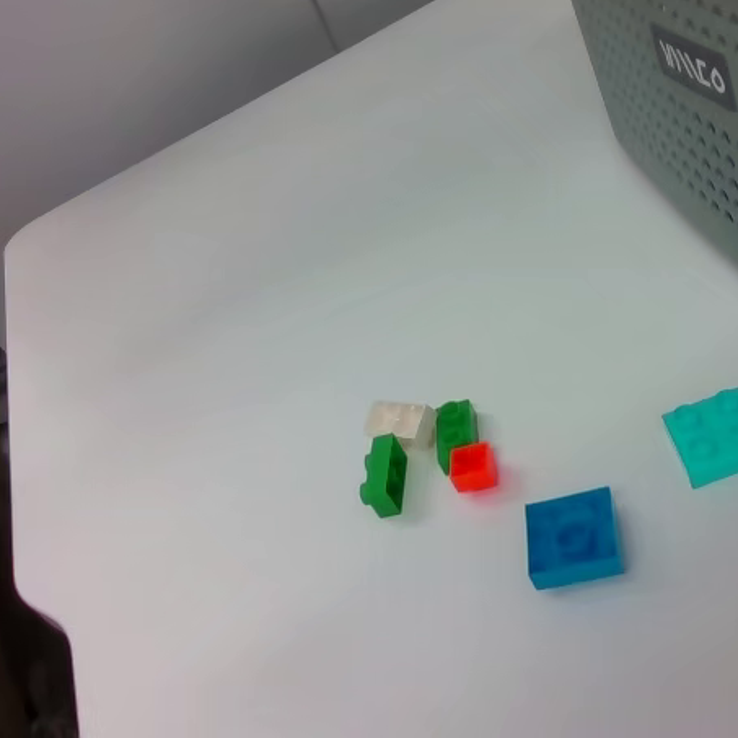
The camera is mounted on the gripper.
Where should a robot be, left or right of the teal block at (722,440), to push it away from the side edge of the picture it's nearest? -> right
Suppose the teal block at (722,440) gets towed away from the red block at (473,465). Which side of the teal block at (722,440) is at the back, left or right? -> left
